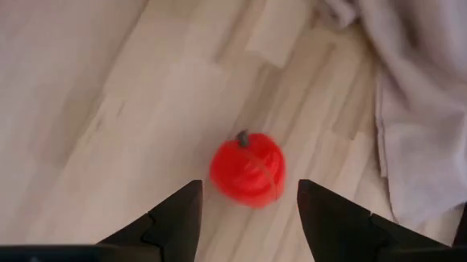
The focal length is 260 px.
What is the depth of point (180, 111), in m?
0.23
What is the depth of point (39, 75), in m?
0.21
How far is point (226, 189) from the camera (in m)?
0.20
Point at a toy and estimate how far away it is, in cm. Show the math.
Position in the image: (248, 169)
Opposite edges: (211, 161), (285, 176)
Span in pixels = sqrt((285 - 211)^2 + (176 - 161)^2) = 76 px
Actual span: about 5.9 cm
Depth = focal length * actual span / span in pixels = 260 * 5.9 / 76 = 20.2 cm
